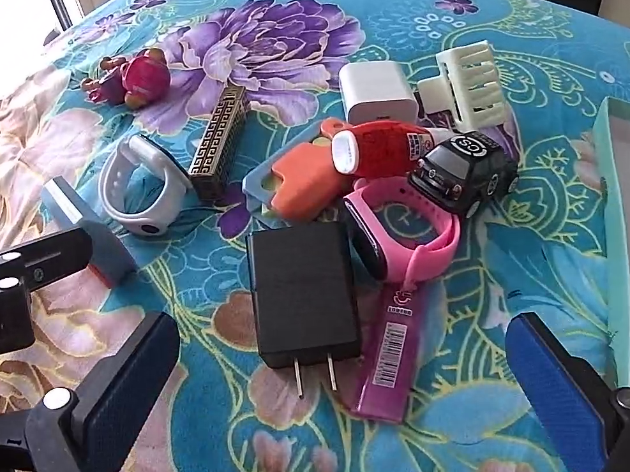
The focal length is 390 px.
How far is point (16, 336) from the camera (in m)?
0.081
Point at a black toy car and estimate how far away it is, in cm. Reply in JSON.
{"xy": [466, 169], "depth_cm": 16.4}
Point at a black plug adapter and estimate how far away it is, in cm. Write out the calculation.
Location: (300, 267)
Opposite edges: (294, 226), (312, 364)
Apparent size = sqrt((312 - 294)^2 + (364 - 226)^2) = 139 px
Real size ≈ 5.5 cm
Depth = focal length * real size / apparent size = 390 * 5.5 / 139 = 15.4 cm
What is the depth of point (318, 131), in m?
0.213
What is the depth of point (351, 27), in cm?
32.1
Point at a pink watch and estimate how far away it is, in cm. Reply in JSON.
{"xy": [392, 261], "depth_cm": 14.9}
